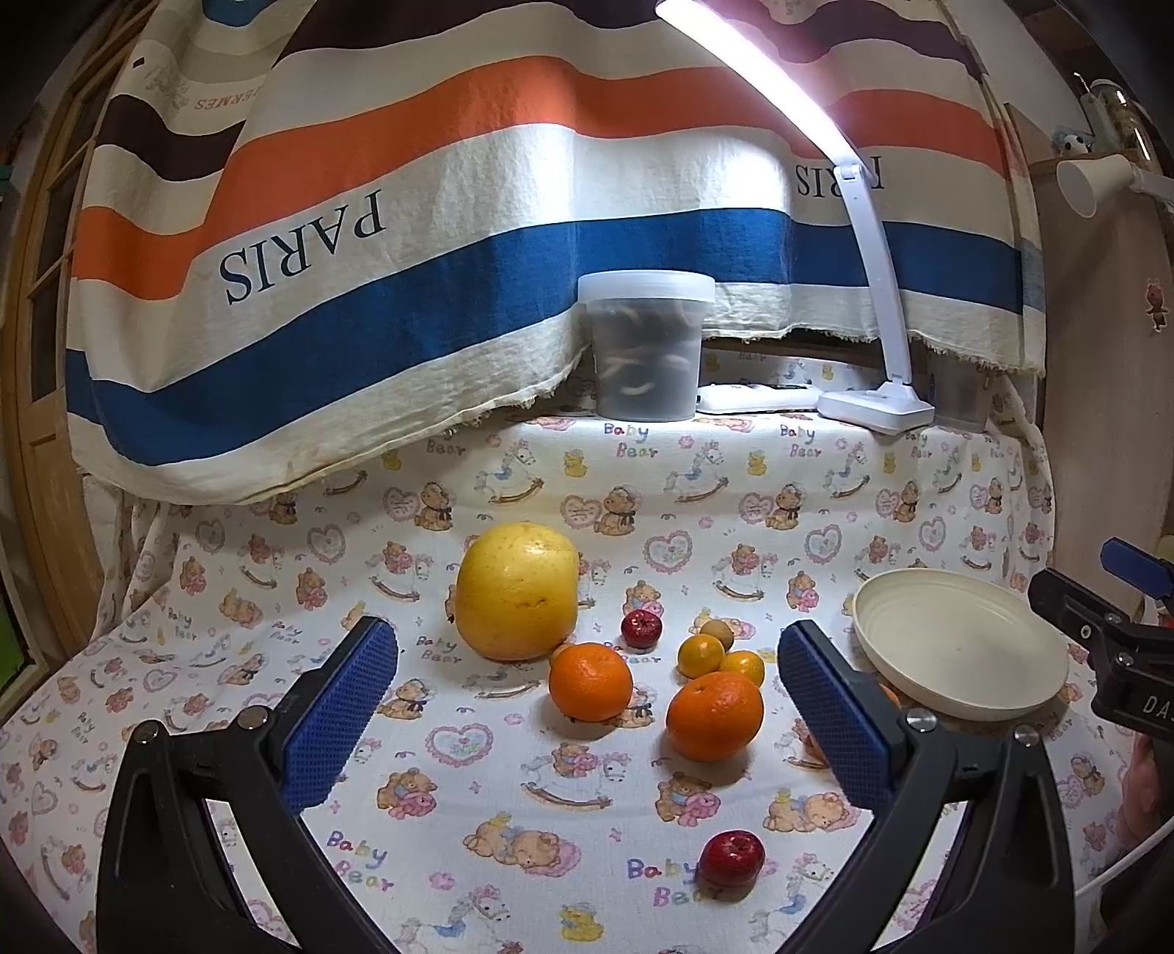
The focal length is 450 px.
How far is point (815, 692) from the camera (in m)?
0.081
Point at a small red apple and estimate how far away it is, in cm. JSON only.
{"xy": [735, 856], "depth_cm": 12.2}
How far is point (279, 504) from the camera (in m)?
0.301
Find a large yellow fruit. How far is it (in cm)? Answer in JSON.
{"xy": [515, 601], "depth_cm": 24.3}
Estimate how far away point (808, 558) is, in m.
0.330
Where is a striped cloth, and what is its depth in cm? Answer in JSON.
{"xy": [344, 216], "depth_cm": 22.5}
